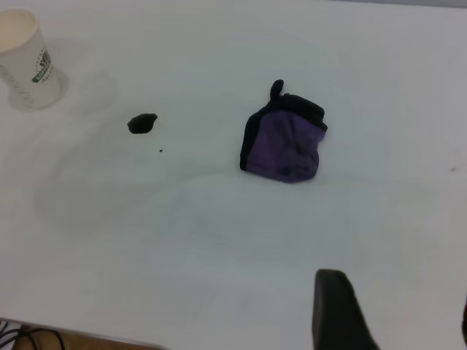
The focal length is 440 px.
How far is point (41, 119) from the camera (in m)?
0.63
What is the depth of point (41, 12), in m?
0.76
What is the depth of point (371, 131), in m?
0.59
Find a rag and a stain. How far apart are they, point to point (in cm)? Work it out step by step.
Rag: pixel (284, 142), depth: about 56.3 cm
Stain: pixel (141, 123), depth: about 61.7 cm
Gap across the image: about 19.3 cm
Depth gap = 61.7 - 56.3 = 5.4 cm
Distance = sqrt(gap across the image^2 + depth gap^2) = sqrt(19.3^2 + 5.4^2) = 20.0 cm
